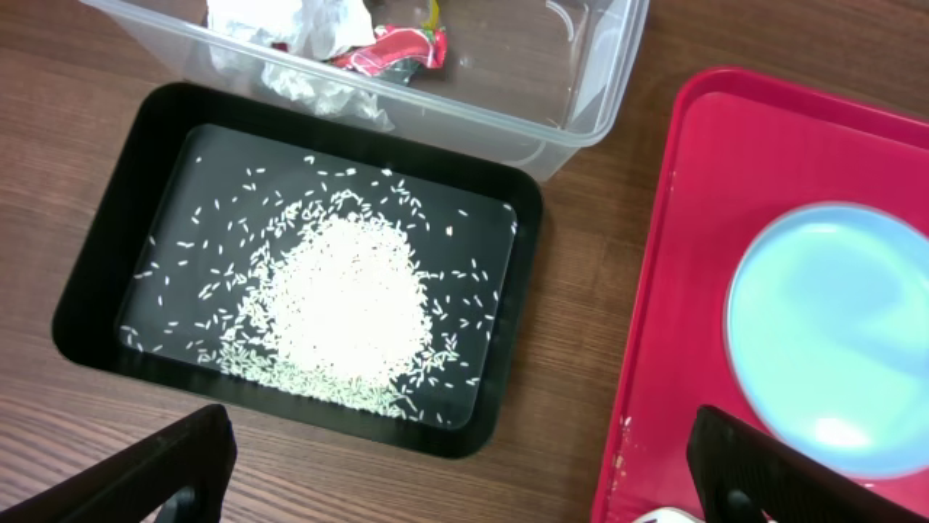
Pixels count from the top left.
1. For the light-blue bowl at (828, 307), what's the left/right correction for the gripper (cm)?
right: 27.0
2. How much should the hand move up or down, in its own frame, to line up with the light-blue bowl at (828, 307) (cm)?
down: 11.0
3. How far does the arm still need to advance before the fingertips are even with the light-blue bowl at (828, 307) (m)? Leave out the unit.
0.227
